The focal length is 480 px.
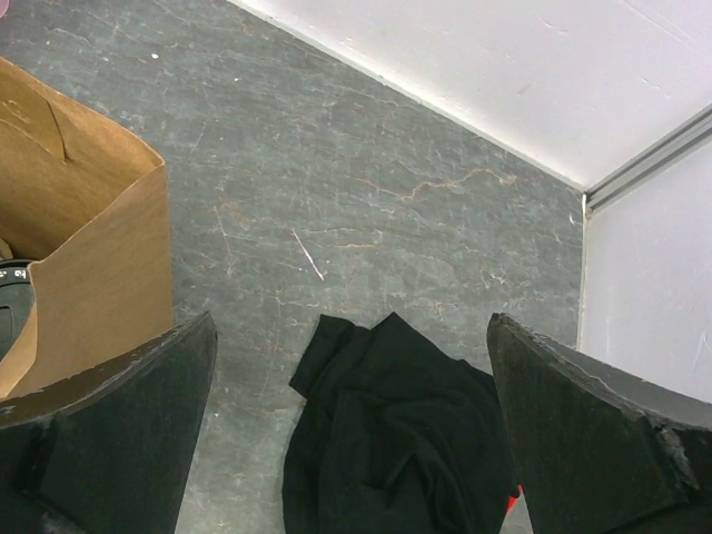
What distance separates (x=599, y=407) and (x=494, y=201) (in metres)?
0.632

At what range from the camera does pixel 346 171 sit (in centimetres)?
61.1

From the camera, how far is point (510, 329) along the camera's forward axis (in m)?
0.129

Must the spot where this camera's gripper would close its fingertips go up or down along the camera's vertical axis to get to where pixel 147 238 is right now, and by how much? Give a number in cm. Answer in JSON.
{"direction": "up", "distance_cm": 3.0}

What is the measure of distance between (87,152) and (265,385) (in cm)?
31.3

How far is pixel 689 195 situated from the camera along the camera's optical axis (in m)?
0.617

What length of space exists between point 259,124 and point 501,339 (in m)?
0.525

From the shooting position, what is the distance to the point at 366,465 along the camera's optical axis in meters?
0.410

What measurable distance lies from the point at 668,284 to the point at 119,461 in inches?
25.89

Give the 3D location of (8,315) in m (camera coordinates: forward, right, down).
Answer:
(0.294, -0.214, 0.030)

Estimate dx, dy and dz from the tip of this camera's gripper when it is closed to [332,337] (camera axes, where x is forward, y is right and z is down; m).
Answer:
(0.352, -0.023, 0.056)

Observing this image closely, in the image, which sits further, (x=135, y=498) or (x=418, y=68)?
(x=418, y=68)

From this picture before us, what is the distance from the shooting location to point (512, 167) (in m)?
0.726

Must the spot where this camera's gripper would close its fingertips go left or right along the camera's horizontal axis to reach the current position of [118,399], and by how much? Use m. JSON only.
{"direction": "left", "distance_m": 0.042}

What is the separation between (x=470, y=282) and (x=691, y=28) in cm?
39.0

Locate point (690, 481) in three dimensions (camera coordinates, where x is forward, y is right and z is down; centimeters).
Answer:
(5.9, 4.2, 2.7)

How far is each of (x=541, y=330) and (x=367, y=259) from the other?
248mm

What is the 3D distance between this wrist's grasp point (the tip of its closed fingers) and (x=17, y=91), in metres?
0.166

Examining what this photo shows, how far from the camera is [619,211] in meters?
0.730

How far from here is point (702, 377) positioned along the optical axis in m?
0.494

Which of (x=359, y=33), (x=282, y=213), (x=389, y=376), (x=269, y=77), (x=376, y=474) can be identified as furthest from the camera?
(x=359, y=33)

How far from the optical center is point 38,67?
1.715 feet

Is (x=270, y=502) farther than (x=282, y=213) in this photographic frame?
No

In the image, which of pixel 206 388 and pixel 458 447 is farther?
pixel 458 447

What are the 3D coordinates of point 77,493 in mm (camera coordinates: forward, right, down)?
(75, -44, 36)

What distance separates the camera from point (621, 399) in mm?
80

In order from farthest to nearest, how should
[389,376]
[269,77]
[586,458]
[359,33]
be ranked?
[359,33], [269,77], [389,376], [586,458]
